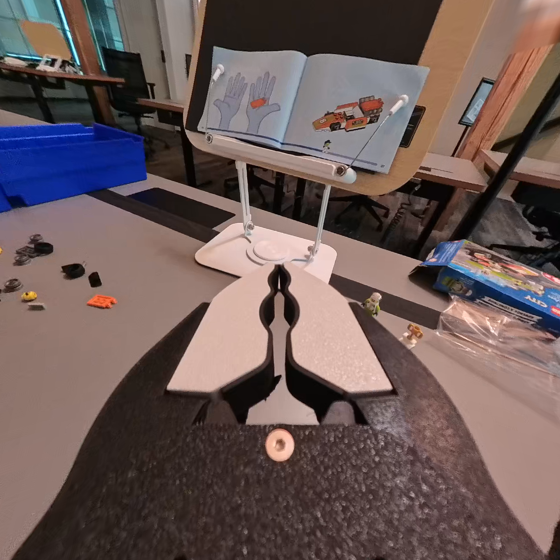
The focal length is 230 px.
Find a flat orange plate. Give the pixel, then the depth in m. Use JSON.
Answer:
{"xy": [101, 301], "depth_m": 0.299}

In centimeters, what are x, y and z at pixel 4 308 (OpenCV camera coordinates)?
(-32.7, 3.3, 27.9)

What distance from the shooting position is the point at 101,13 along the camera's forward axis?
4.22m

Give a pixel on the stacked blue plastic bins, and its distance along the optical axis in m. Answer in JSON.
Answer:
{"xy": [66, 157], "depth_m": 0.478}

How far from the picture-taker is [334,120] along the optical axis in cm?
27.1

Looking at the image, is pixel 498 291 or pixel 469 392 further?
pixel 498 291

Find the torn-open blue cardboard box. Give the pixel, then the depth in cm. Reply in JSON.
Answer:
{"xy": [491, 275], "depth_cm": 36.5}

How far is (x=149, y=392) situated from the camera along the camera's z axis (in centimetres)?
6.3

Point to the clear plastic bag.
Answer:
(497,336)

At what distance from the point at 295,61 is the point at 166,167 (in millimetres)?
3310

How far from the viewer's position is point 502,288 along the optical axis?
34.3 centimetres

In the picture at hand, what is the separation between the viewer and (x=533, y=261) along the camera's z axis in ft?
5.72

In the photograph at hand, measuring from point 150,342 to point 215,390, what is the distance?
0.799 feet

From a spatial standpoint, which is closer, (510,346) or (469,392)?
(469,392)

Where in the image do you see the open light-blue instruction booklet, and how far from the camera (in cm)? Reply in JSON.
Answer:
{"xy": [303, 106], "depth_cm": 28.1}

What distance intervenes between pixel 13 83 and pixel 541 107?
27.504 ft

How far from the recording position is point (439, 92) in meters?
0.24

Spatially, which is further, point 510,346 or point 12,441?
point 510,346

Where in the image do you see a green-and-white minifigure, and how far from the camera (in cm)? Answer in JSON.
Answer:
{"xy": [372, 300], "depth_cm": 31.2}

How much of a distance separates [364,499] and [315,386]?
27 mm

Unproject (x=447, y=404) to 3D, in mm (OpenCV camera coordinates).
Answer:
(43, 32, 61)

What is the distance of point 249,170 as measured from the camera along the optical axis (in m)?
2.35

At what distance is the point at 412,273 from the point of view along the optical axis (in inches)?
17.06
